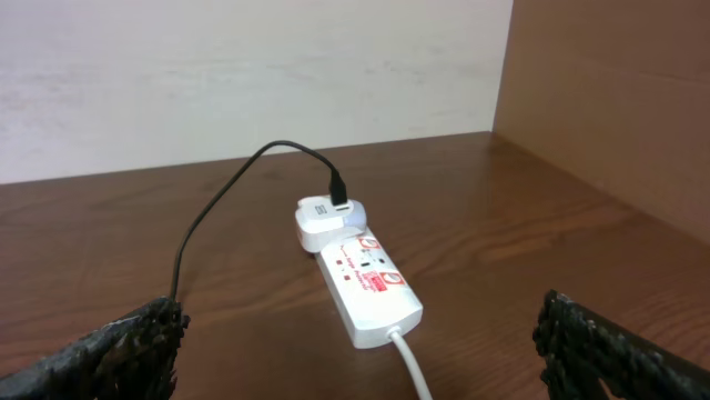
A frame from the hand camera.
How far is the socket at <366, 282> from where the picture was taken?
31.1 centimetres
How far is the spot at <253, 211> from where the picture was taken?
45.9 centimetres
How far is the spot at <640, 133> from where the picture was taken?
46.1 centimetres
